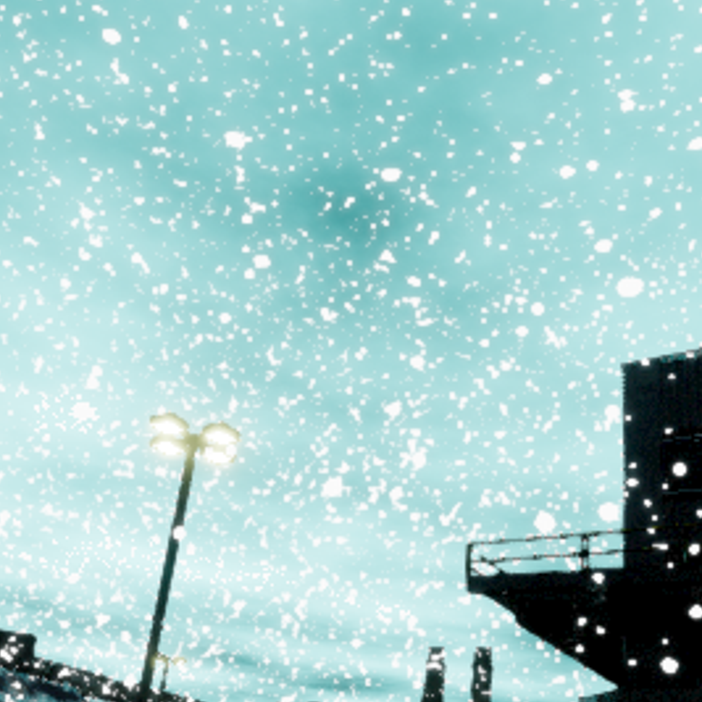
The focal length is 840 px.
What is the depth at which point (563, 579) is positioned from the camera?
19.3 m

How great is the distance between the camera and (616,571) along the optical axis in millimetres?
18725

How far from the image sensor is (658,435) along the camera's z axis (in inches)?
913

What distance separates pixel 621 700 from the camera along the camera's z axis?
18.9 m

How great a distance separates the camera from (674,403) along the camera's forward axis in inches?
932

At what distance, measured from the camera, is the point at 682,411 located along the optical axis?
23.4 metres
